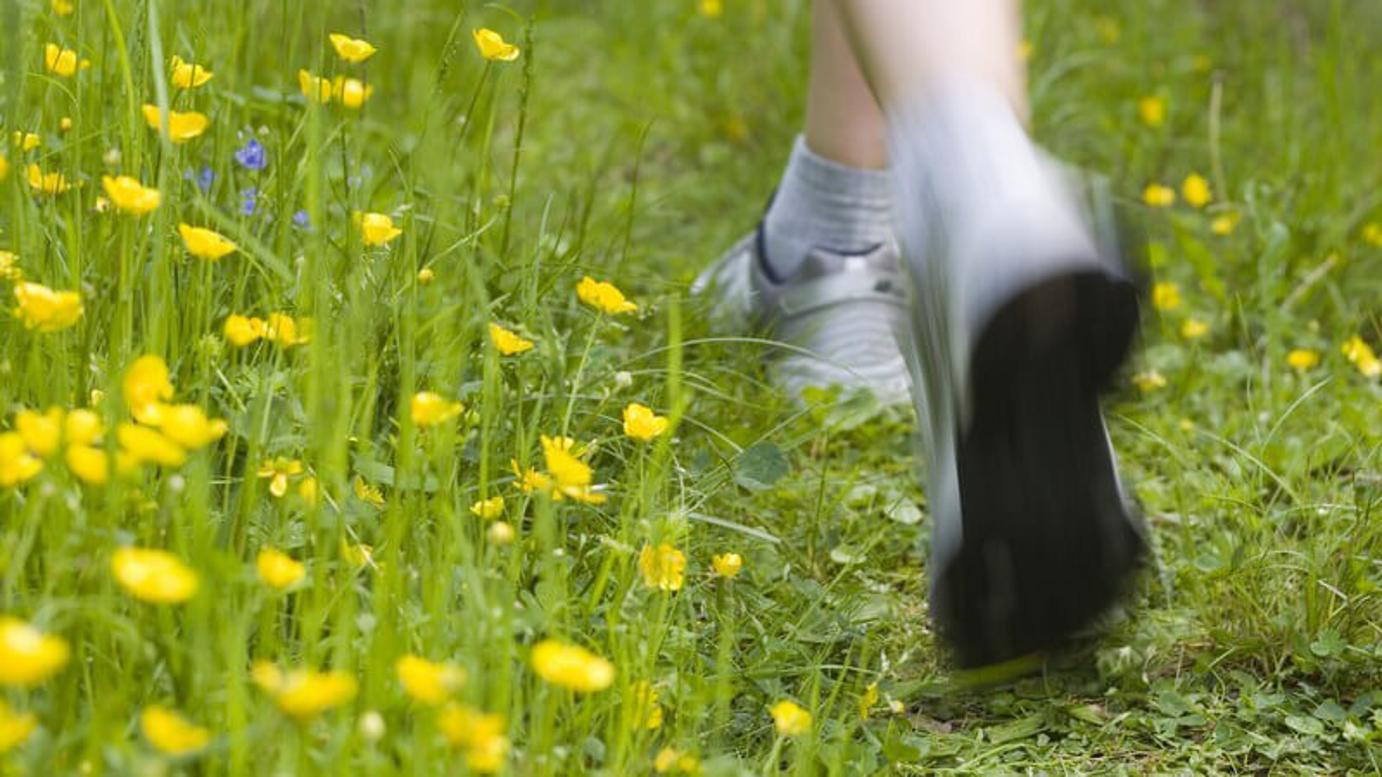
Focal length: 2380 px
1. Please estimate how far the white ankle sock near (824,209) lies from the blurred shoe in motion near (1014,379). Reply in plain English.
About 60.5cm apart.
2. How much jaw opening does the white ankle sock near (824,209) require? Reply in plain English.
9.2cm
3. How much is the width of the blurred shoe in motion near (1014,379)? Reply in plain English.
Around 10.5cm across.
